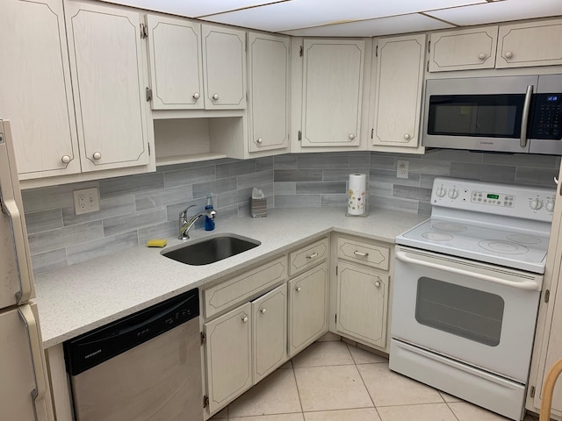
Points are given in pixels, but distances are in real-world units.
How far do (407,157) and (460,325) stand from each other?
1157mm

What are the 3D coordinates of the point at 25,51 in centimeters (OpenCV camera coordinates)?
(-88, -55, 150)

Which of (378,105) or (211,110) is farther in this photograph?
(378,105)

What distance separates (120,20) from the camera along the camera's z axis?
70.0 inches

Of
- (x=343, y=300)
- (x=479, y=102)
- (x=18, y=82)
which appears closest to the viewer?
(x=18, y=82)

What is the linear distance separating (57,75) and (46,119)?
0.17 metres

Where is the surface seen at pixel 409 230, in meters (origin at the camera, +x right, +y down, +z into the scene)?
(0.75, 0.11, 2.55)

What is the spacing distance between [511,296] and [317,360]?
4.07ft

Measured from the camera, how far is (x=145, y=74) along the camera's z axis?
6.25 feet

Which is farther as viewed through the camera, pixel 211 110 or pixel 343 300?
pixel 343 300

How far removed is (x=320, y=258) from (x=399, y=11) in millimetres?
1418

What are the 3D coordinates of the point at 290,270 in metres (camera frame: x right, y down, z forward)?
(0.05, 0.34, 2.46)

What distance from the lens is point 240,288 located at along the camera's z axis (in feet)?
7.03

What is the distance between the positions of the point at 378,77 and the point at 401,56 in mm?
180

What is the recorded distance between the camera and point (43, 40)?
1.54 meters

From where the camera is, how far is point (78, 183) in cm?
203

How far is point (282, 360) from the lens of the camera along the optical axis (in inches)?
100

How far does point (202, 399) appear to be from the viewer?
2.04m

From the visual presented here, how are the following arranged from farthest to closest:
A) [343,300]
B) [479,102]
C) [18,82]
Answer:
[343,300] > [479,102] > [18,82]

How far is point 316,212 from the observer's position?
2994 mm

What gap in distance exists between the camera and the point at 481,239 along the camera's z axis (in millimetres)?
2383

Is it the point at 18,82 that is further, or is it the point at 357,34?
the point at 357,34

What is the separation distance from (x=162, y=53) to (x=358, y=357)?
213cm
